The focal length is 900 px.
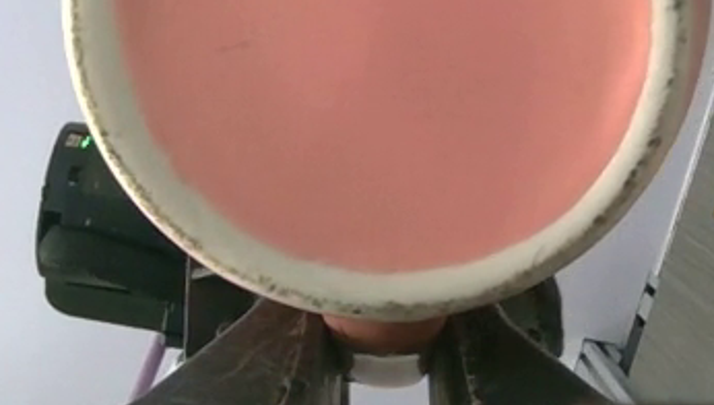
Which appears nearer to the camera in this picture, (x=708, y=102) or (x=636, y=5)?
(x=636, y=5)

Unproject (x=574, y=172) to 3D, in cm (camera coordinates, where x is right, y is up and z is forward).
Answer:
(2.1, 0.3, 8.3)

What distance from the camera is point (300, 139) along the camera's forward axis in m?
0.085

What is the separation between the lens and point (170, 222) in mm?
88

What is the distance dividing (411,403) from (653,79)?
0.775 metres

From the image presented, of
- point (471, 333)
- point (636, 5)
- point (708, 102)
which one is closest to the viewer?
point (636, 5)

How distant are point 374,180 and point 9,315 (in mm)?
733

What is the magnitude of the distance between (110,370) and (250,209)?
2.404 feet

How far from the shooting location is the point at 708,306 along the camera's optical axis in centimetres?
64.3

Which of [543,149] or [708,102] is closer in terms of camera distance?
[543,149]

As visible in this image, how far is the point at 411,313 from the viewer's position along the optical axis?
0.089 m

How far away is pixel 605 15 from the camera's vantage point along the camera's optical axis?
0.259ft

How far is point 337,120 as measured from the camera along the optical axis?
8.4cm

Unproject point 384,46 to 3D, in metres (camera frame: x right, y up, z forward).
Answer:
(0.003, 0.014, 0.081)

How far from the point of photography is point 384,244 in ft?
0.286

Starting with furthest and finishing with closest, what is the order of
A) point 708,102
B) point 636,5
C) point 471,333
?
1. point 708,102
2. point 471,333
3. point 636,5

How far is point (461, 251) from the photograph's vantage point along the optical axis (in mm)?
87

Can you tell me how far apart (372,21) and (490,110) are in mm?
14

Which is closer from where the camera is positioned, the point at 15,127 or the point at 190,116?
the point at 190,116

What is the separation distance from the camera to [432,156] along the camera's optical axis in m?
0.084

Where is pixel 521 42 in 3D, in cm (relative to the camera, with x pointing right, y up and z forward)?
(1.5, 1.5, 8.0)
